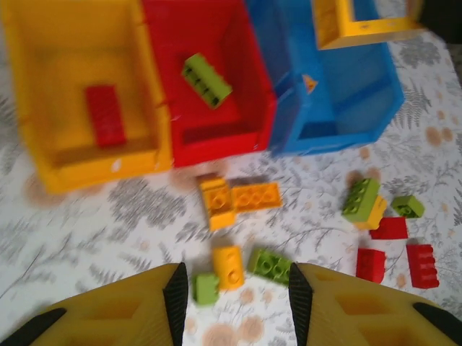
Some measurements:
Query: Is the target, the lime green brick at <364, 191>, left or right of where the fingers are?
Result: Right.
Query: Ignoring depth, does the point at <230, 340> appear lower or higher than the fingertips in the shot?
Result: Lower.
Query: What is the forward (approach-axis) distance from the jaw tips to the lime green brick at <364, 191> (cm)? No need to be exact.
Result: About 28 centimeters.
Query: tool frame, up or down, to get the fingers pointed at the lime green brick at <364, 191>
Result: Down.
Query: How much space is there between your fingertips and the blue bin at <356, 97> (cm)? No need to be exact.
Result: About 37 centimeters.
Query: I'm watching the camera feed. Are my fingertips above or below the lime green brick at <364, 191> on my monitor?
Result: Below.
